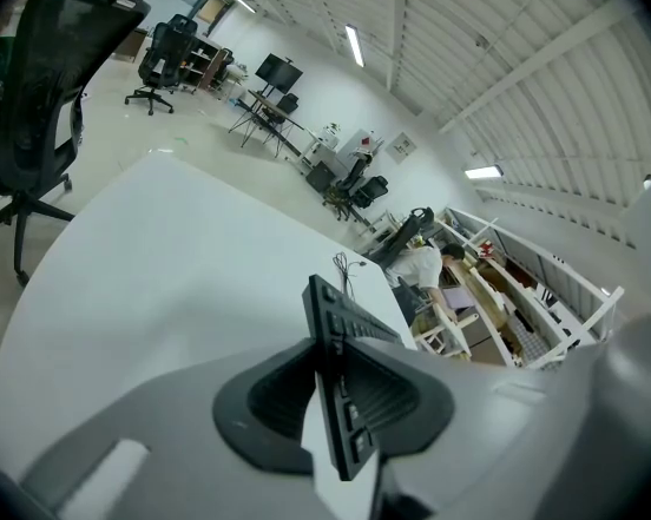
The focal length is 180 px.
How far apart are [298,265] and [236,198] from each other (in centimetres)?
20.0

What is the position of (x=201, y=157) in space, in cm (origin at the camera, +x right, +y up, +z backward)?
(-127.3, 104.6, -143.9)

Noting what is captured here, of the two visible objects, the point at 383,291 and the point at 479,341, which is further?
the point at 479,341

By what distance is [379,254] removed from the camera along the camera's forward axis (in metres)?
1.438

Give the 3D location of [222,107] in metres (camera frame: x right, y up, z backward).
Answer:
(-2.090, 3.088, -2.612)

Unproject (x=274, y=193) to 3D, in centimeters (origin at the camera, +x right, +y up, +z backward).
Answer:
(-63.1, 81.4, -206.5)

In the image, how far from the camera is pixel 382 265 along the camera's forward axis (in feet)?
4.496

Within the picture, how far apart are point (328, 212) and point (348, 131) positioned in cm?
219.5

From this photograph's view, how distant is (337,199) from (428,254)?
2.238 meters

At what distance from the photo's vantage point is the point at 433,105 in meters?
2.435

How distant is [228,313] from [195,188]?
24.8 centimetres

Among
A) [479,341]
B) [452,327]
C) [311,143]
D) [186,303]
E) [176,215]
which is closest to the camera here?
[186,303]

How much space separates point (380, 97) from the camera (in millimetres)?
2998

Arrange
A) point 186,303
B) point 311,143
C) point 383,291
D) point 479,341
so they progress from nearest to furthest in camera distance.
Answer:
point 186,303 < point 383,291 < point 479,341 < point 311,143

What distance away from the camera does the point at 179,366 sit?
138 millimetres

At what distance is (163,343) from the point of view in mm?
138

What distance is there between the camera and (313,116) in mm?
3443

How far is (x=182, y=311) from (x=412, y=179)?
425.2 centimetres

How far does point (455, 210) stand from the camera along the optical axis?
3.090m

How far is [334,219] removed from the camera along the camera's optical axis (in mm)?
2924

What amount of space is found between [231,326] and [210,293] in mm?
52

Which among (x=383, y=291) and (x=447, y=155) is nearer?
(x=383, y=291)

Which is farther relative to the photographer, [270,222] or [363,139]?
[363,139]
